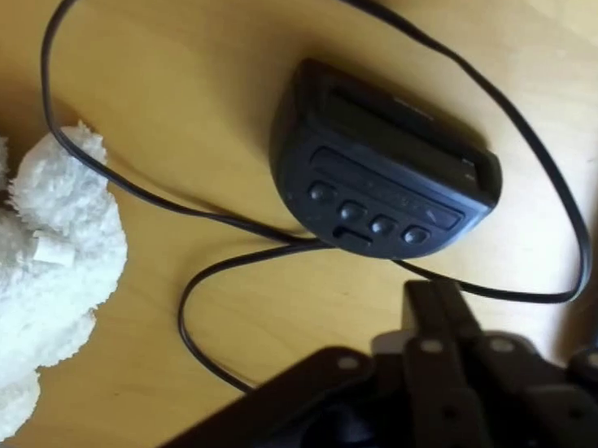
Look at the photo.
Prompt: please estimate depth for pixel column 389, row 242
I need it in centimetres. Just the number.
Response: 25.5

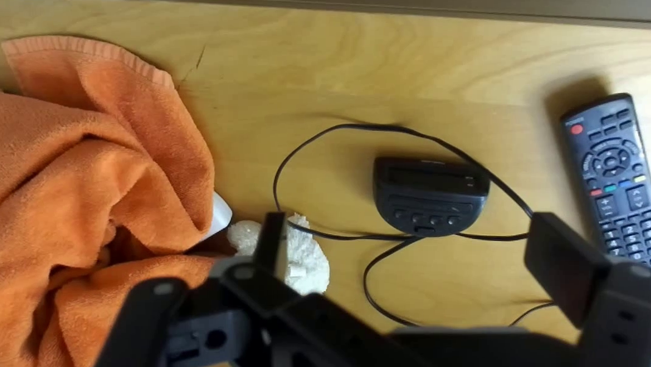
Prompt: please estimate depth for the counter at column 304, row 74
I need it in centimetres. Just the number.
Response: 36.7

